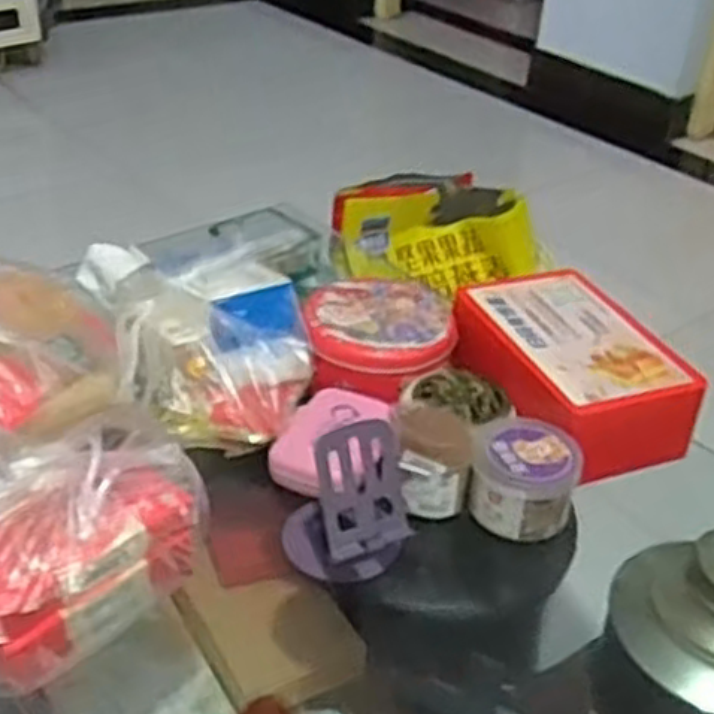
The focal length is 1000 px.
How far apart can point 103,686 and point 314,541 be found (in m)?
0.241

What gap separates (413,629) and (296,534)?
15.6 centimetres

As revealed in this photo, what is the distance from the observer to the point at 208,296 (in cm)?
83.0

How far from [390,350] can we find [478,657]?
0.845 ft

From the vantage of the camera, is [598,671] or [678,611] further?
[598,671]

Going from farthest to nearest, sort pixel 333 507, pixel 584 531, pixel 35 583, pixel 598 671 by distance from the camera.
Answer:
pixel 584 531 > pixel 598 671 > pixel 333 507 > pixel 35 583

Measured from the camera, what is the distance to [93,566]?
58.4 cm

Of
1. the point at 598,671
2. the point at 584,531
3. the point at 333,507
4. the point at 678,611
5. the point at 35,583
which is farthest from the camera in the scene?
the point at 584,531

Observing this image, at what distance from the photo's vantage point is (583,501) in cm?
146.7

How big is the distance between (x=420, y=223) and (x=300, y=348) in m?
0.520

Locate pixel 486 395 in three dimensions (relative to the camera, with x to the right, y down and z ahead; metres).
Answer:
(0.101, 0.030, 0.780)

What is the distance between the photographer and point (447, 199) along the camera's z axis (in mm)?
1325

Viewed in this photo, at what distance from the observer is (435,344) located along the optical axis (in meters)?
0.834

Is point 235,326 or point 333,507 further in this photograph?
point 235,326

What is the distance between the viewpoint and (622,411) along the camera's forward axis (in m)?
0.751

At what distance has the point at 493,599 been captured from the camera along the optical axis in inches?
30.64

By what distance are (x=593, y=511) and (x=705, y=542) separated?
72.8 cm

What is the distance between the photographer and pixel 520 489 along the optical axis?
71.3 cm

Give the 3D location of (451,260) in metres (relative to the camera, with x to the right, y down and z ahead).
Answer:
(0.127, -0.129, 1.331)

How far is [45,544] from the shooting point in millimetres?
577

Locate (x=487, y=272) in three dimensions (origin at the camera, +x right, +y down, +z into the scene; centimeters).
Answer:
(17.6, -11.4, 133.9)

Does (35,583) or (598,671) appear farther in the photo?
(598,671)

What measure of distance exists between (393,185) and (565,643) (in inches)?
26.68
